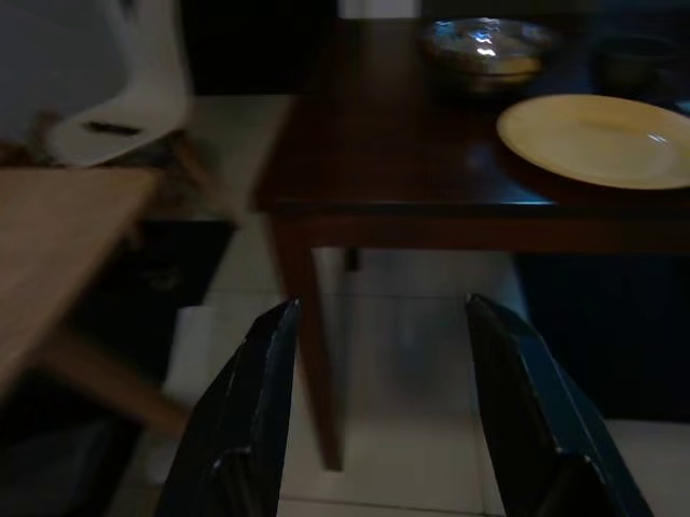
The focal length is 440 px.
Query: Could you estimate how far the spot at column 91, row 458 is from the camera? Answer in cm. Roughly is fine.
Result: Looks like 85 cm.
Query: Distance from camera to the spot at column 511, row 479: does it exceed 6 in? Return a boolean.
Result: False
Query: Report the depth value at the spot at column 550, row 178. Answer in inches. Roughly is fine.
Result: Depth: 18 in.
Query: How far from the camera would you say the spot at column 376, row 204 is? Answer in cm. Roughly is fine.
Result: Roughly 43 cm from the viewpoint.
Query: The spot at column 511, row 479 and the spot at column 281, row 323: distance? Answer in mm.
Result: Around 53 mm.
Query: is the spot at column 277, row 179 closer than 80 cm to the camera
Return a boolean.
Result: True
